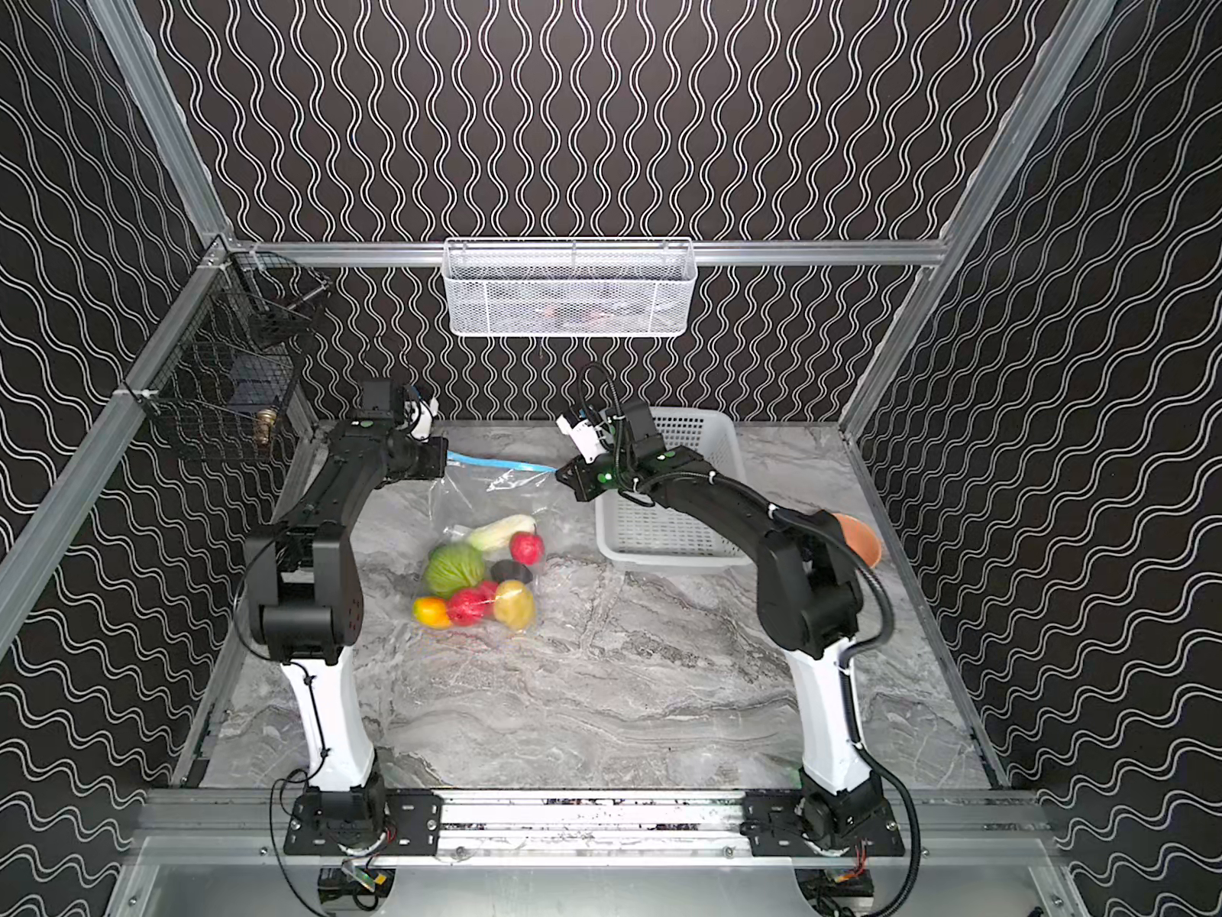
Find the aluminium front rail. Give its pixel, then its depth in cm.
(980, 828), 77.2 cm
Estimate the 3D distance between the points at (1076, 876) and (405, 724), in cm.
90.3
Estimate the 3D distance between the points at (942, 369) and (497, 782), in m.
0.98
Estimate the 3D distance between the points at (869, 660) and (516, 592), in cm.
57.0
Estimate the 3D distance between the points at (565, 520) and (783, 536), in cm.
52.6
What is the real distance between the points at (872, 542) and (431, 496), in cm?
75.2
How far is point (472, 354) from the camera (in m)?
1.15
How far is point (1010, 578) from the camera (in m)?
0.82
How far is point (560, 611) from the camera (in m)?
0.96
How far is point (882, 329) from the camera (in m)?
1.09
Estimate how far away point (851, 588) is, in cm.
59.9
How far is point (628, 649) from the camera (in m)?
0.92
